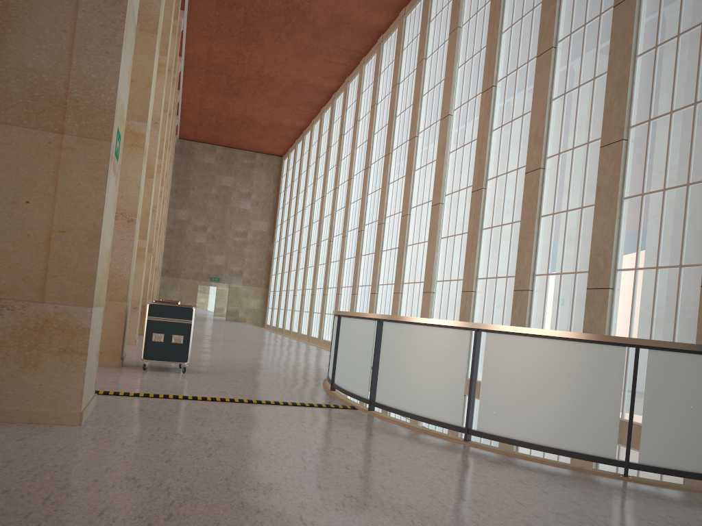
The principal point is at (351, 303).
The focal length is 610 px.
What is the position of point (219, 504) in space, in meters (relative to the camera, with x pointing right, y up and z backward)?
(-1.10, -1.68, -5.05)

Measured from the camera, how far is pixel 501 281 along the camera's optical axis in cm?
1895

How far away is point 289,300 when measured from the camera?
5133 cm

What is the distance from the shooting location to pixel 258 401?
1061 centimetres

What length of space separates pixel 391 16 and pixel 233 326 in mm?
25629

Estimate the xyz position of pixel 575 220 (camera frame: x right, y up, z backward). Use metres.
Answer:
(5.83, 2.15, -15.76)

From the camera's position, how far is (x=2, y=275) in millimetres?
7208

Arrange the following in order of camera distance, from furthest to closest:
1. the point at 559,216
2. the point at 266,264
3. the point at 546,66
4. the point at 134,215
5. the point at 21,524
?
1. the point at 266,264
2. the point at 546,66
3. the point at 559,216
4. the point at 134,215
5. the point at 21,524

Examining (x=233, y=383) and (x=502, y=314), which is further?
(x=502, y=314)

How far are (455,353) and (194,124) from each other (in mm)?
50370

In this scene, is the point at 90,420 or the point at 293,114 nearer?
the point at 90,420

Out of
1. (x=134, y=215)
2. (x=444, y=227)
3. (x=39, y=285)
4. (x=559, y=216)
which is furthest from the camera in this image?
(x=444, y=227)

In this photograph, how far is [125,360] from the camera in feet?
48.8

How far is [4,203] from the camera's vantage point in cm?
721

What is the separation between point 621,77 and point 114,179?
1202cm

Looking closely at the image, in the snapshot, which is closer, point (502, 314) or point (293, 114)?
point (502, 314)

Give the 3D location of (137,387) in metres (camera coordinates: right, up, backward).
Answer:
(-3.84, -1.53, -10.90)

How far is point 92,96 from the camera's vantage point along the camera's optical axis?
7.45 metres

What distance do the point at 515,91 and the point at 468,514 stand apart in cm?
1684

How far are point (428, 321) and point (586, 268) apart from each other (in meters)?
7.30

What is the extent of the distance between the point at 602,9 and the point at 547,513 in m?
14.4

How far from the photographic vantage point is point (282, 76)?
4088cm

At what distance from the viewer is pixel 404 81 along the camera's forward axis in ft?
96.9
